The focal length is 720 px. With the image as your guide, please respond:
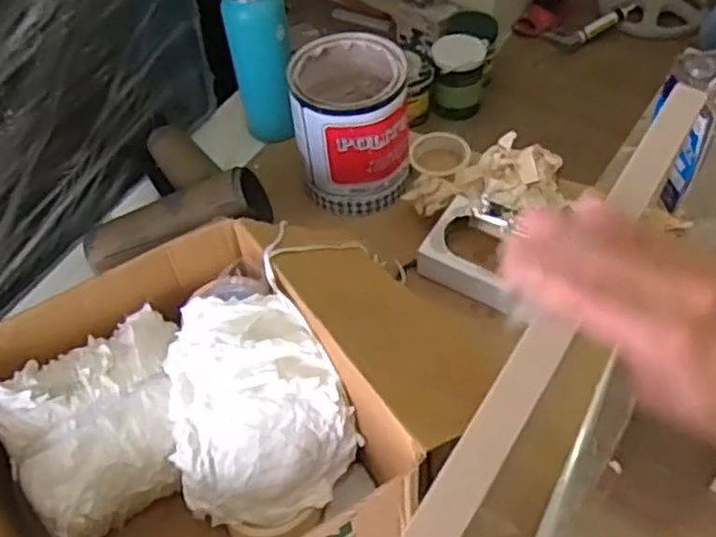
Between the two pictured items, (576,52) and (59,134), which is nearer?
(59,134)

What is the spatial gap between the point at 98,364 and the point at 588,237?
1.762ft

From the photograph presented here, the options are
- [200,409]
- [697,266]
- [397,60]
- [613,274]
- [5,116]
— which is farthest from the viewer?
[697,266]

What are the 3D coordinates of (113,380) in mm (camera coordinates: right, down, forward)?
(-238, 109, 715)

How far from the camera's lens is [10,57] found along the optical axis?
2.736ft

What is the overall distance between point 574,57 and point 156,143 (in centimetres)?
184.8

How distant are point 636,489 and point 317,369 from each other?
1.048 m

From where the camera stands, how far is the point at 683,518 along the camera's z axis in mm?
1439

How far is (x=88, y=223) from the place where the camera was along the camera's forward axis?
107.1cm

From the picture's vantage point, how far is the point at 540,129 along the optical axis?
242.2 cm

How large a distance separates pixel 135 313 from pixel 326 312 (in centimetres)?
21.4

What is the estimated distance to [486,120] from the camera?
2.302 metres

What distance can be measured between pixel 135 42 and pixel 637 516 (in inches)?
50.41

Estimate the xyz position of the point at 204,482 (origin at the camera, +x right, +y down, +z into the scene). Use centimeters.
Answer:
(-14.5, 20.3, 69.4)

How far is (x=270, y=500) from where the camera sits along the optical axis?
720mm

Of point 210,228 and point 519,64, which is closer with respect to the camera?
point 210,228

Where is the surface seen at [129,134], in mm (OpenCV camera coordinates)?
(-334, -197, 1068)

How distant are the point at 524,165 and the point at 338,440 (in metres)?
0.461

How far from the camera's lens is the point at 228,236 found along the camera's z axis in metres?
0.793

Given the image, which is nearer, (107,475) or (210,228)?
(107,475)

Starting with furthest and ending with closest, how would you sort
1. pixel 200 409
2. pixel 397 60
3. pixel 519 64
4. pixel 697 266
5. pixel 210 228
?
1. pixel 519 64
2. pixel 697 266
3. pixel 397 60
4. pixel 210 228
5. pixel 200 409

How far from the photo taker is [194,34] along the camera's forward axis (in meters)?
1.083

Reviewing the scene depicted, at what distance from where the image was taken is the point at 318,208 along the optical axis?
41.84 inches
